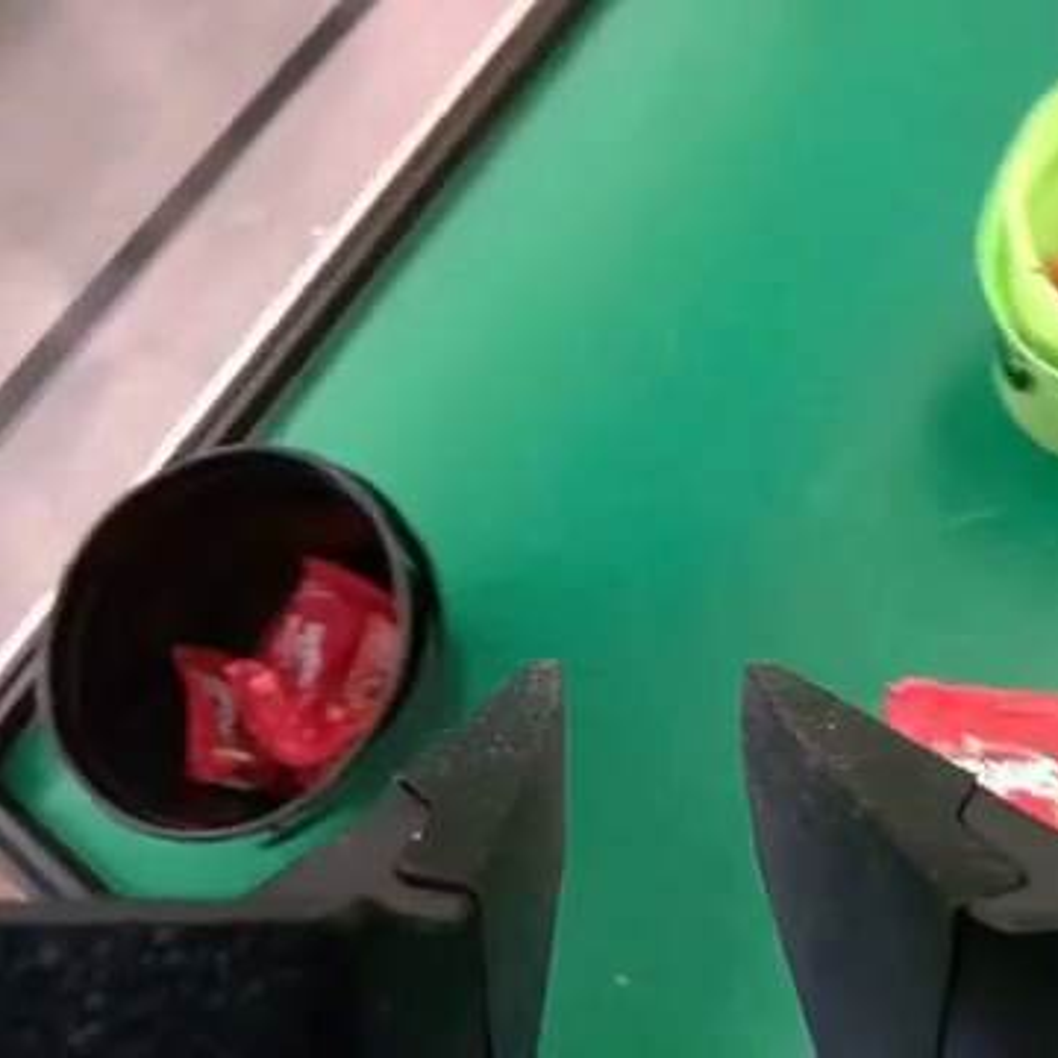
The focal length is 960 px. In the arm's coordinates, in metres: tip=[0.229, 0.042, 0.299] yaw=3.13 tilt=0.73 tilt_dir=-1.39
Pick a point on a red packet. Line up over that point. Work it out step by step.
Red packet: at (1015, 736)
Where the gripper would land: (721, 850)
Gap right in the image ≈ 0.119 m
Gap up in the image ≈ 0.041 m
Image right, in the arm's axes = (cos(yaw), sin(yaw)) = (cos(3.13), sin(3.13)) = (-1.000, 0.012)
Image up, in the arm's axes = (-sin(yaw), cos(yaw)) = (-0.012, -1.000)
Move = gap right · image right + gap up · image up = 0.119 · (-1.000, 0.012) + 0.041 · (-0.012, -1.000) = (-0.119, -0.040) m
Goal = tip + move = (0.229, 0.042) + (-0.119, -0.040) = (0.110, 0.002) m
Length of the move = √((-0.119)² + (-0.040)²) = 0.126 m
Lined up before the move (within 0.02 m)? 0.126 ≥ 0.02, so no
